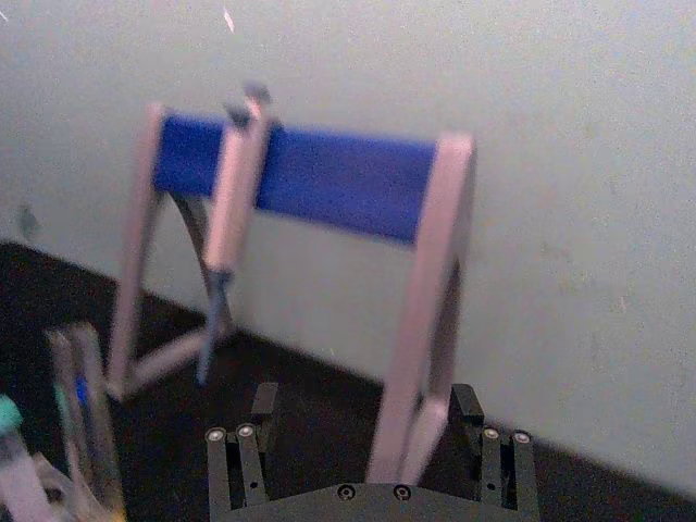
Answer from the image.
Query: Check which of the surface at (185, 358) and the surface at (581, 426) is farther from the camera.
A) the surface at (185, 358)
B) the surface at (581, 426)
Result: A) the surface at (185, 358)
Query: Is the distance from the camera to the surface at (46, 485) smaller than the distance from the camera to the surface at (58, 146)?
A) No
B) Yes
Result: B) Yes
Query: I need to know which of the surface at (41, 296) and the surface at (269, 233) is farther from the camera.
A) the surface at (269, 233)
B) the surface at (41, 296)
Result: B) the surface at (41, 296)
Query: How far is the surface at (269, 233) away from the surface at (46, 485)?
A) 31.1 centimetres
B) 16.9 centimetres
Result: A) 31.1 centimetres
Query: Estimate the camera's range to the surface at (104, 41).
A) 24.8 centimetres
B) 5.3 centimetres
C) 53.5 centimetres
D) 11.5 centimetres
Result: C) 53.5 centimetres
